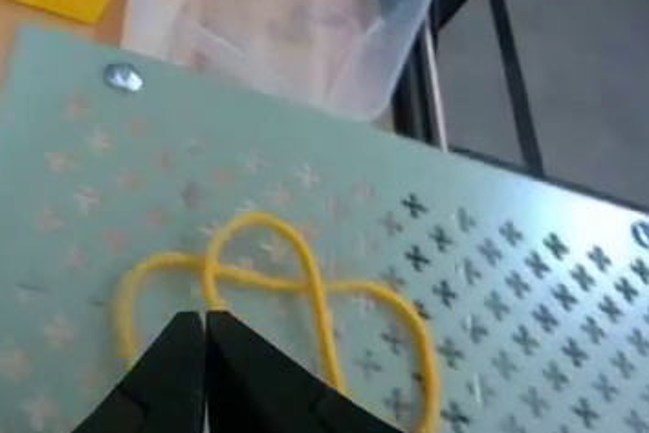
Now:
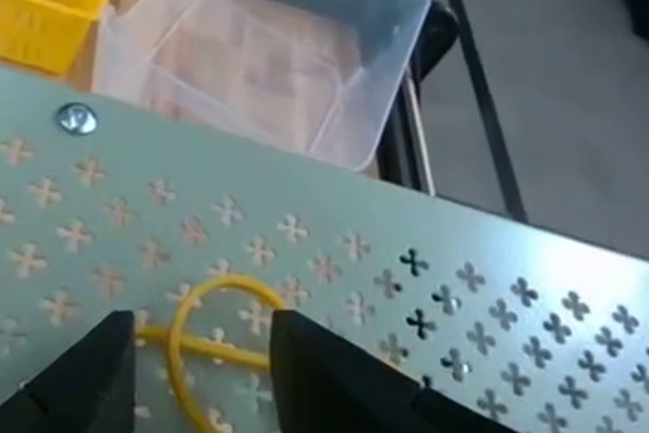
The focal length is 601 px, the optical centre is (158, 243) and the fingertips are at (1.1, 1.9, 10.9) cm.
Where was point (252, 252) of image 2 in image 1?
[273, 194]
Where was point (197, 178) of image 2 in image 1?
[226, 132]
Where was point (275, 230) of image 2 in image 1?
[294, 176]
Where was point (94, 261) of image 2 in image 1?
[141, 202]
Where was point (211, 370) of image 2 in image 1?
[239, 291]
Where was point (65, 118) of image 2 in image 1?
[112, 76]
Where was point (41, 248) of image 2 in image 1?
[97, 189]
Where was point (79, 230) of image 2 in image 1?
[128, 174]
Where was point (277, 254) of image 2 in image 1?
[294, 196]
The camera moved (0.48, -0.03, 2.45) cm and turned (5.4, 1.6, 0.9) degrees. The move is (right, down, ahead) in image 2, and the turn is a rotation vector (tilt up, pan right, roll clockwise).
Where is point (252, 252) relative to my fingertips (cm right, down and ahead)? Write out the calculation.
Match in image 1: (273, 194)
Lens distortion: small
Corrected for the turn = (273, 194) rotated by (-5.4, -1.6, -0.9) degrees = (255, 249)
Disparity in x = 255 − 252 = 3 px, too small to triangulate
Estimated depth ≈ 12.8 cm
Right of the camera = (x − centre x) × depth ÷ focal length = (252 − 158) × 12.8 ÷ 601 = 2.0 cm
Down from the camera = (y − centre y) × depth ÷ focal length = (252 − 243) × 12.8 ÷ 601 = 0.2 cm
From the fingertips = (right, down, depth) − fingertips = (2.0, 0.2, 12.8) − (1.1, 1.9, 10.9) = (0.9, -1.7, 1.9) cm
Between the fingers? no
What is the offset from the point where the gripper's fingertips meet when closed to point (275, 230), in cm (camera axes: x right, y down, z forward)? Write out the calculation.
Match in image 1: (294, 176)
Lens distortion: small
Corrected for the turn = (294, 176) rotated by (-5.4, -1.6, -0.9) degrees = (275, 231)
Disparity in y = 231 − 230 = 1 px, too small to triangulate
Estimated depth ≈ 13.3 cm
Right of the camera = (x − centre x) × depth ÷ focal length = (275 − 158) × 13.3 ÷ 601 = 2.6 cm
Down from the camera = (y − centre y) × depth ÷ focal length = (230 − 243) × 13.3 ÷ 601 = -0.3 cm
From the fingertips = (right, down, depth) − fingertips = (2.6, -0.3, 13.3) − (1.1, 1.9, 10.9) = (1.5, -2.2, 2.4) cm
Between the fingers? no
